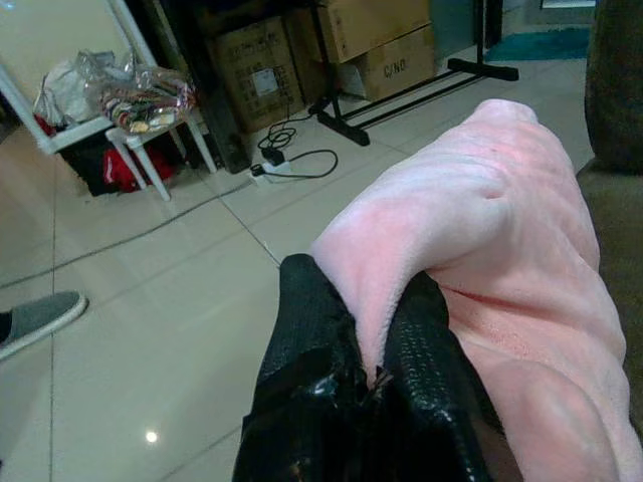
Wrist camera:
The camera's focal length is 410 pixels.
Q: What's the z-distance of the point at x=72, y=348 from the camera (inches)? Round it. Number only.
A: 38
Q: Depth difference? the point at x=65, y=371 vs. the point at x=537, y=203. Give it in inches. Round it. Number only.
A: 31
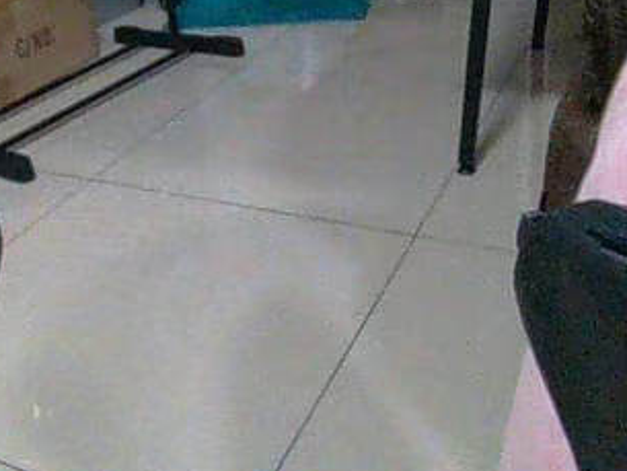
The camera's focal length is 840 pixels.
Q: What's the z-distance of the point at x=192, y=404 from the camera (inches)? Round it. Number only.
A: 36
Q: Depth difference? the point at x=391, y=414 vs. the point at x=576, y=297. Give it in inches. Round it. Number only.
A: 32
